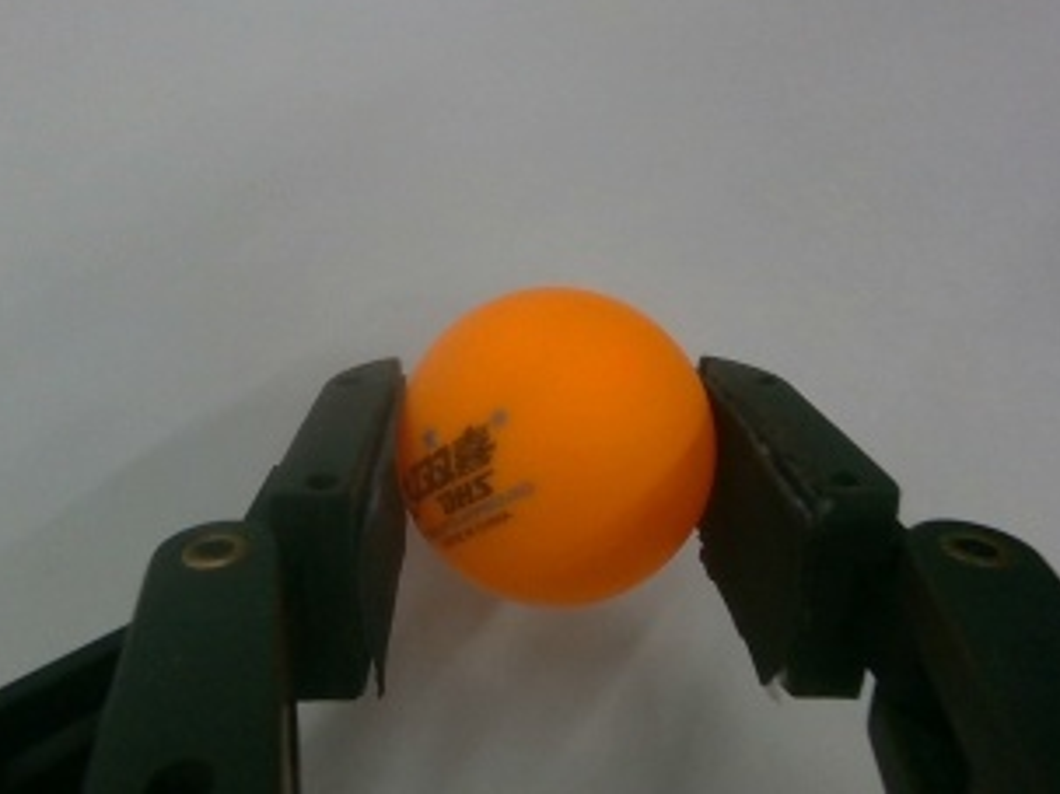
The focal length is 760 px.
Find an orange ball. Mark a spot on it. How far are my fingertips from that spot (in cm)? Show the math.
Where the fingertips would meet: at (545, 417), depth: about 11.2 cm
Orange ball: at (554, 424), depth: about 6.7 cm
Ahead = object depth - fingertip depth = 6.7 - 11.2 = -4.5 cm
Right of the fingertips: about -0.3 cm
Down from the fingertips: about -0.2 cm
Straight-line distance = sqrt(ahead^2 + right^2 + down^2) = sqrt((-4.5)^2 + (-0.3)^2 + (-0.2)^2) = 4.5 cm
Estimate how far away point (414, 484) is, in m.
0.079
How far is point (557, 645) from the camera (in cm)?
11.8
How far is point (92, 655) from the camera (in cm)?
6.5
